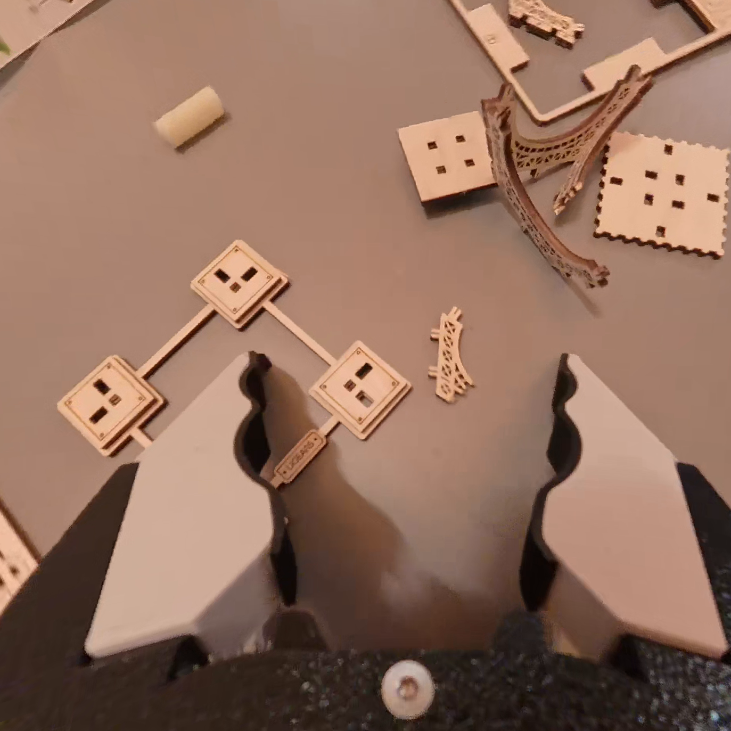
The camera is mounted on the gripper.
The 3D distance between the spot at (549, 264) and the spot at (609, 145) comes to 0.056 metres.
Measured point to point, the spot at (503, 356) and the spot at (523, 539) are 0.061 metres apart.
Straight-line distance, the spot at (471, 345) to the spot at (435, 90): 0.110 metres.
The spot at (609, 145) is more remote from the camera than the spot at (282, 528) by 0.088 metres.
